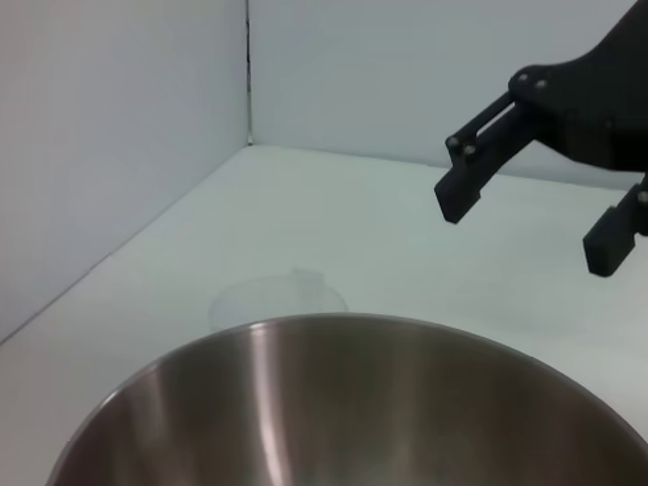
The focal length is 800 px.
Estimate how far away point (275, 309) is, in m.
0.553
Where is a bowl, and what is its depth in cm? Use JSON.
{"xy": [255, 424], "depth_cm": 38.6}
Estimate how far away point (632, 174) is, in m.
0.709
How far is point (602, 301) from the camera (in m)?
0.555
